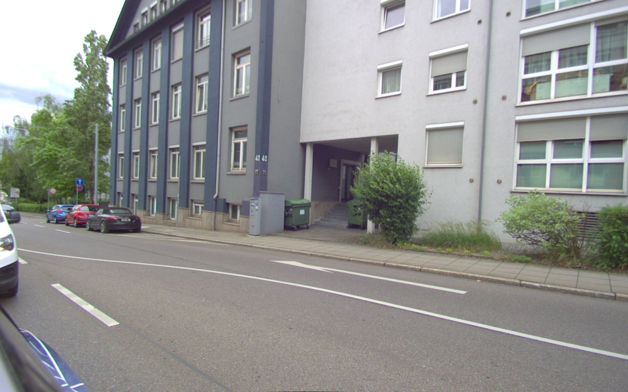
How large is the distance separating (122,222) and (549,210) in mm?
17891

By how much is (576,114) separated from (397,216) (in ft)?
19.6

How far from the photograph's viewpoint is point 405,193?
1017 cm

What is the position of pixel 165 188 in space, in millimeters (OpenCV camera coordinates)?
(-9386, -424, 21417)

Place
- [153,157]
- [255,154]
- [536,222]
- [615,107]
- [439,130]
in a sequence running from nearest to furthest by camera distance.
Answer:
[536,222], [615,107], [439,130], [255,154], [153,157]

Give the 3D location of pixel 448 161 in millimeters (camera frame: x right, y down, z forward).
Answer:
(5209, -1200, 12183)

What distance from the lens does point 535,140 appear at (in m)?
10.5

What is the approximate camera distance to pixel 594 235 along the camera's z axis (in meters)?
7.68

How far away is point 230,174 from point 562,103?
1361 cm

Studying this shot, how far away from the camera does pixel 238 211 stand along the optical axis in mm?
16644

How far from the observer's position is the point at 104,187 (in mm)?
36094

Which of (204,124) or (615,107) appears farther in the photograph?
(204,124)

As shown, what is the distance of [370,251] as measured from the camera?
404 inches

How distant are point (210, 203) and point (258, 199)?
445 centimetres

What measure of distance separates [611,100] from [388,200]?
665 cm

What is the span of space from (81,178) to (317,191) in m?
30.8

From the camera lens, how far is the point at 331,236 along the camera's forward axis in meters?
14.0

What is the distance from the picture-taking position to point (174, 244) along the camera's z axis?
12.6m

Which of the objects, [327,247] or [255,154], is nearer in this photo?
[327,247]

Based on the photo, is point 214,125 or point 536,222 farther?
point 214,125

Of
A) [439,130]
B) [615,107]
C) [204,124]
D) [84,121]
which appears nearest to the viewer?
[615,107]

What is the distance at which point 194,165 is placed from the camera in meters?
19.4

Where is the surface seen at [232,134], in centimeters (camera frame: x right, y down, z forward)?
(-401, -310, 1710)
